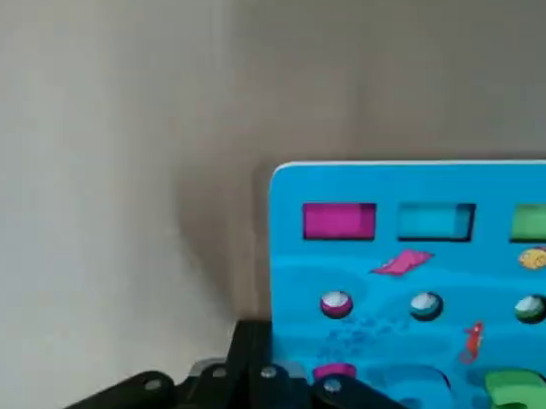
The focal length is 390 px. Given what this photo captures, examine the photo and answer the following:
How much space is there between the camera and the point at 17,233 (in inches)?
6.07

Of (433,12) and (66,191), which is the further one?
(66,191)

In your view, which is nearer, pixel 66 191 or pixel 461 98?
pixel 461 98

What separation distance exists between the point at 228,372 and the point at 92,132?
96 mm

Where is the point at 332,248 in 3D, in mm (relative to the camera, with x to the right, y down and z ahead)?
(20, 15, 129)

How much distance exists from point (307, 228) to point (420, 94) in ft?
0.186

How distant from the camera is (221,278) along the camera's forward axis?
0.488 ft

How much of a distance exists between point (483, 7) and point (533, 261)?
0.272 ft

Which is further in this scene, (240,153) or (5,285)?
(5,285)

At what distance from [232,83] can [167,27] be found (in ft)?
0.087

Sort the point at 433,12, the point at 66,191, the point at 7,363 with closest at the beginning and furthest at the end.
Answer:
the point at 433,12 < the point at 66,191 < the point at 7,363

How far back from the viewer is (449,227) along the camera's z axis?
0.127 metres

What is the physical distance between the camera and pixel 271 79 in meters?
0.128

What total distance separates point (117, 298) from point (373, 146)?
117 mm

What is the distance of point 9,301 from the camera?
0.534ft

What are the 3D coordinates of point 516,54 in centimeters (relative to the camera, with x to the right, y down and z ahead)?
(7.5, -4.6, 11.8)

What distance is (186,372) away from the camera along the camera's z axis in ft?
0.536

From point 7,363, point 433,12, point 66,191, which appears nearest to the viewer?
point 433,12

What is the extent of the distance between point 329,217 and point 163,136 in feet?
0.213

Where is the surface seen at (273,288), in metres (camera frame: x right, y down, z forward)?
(0.000, 0.030, 0.134)

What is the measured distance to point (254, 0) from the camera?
0.395ft

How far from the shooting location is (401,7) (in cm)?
11.7

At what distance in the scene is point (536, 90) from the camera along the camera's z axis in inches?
4.71
